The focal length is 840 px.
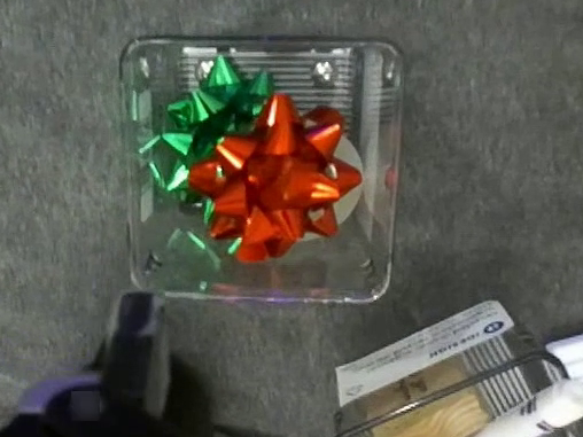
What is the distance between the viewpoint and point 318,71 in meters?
0.376

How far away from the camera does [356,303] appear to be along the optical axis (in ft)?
1.376

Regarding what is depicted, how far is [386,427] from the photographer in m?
0.354

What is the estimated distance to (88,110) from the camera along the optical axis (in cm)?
38.8

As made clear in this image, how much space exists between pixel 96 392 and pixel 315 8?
0.284 m

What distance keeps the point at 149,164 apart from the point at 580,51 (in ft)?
0.647

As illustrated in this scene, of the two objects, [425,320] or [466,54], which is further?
[425,320]

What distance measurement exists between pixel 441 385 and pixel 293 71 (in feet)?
0.492

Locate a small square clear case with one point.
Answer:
[147,272]

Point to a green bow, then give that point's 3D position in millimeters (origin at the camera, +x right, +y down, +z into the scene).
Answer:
[216,111], at (-32, -46, 359)

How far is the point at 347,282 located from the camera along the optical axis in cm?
41.4

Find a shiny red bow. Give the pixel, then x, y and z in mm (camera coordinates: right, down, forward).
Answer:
(277, 181), at (-6, -15, 336)

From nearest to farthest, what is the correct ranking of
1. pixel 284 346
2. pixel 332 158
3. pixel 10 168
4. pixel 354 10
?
pixel 332 158, pixel 354 10, pixel 10 168, pixel 284 346

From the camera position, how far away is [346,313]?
42.1 cm

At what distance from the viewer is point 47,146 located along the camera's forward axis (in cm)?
39.4

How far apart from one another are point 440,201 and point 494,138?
38 millimetres

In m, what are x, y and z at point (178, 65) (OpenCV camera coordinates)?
(-0.051, -0.069, 0.378)

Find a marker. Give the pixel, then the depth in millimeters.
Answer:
(520, 429), 351 millimeters

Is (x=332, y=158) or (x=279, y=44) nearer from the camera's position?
(x=332, y=158)

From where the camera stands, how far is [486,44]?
376 mm

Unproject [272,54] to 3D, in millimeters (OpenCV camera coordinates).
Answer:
(-9, -72, 373)
